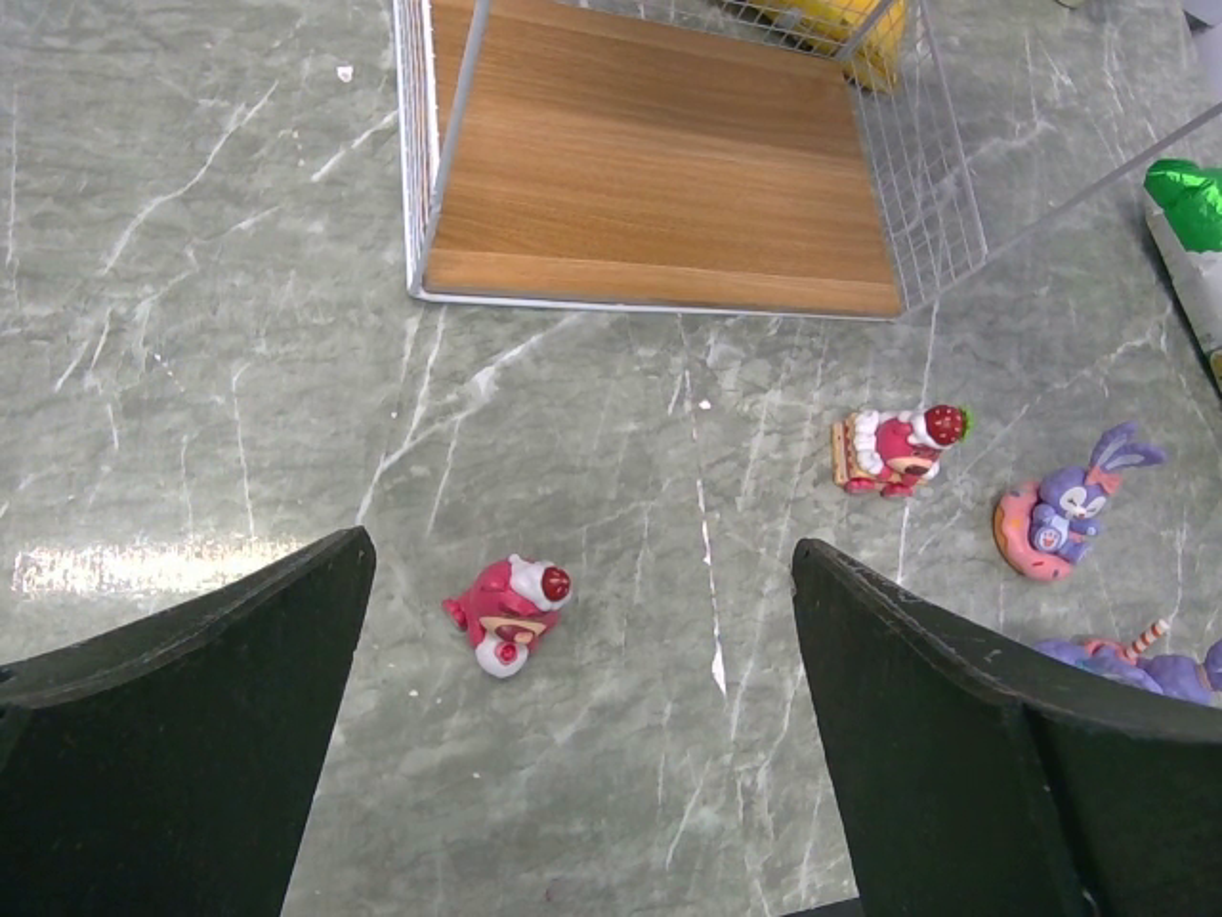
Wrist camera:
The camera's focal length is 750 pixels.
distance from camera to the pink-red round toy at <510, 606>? It's about 0.29m away.
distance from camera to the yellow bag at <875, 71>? It's about 0.52m away.
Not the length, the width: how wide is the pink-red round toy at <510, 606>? Maybe 0.04m.
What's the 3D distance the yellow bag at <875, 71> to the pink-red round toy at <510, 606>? About 0.46m apart.
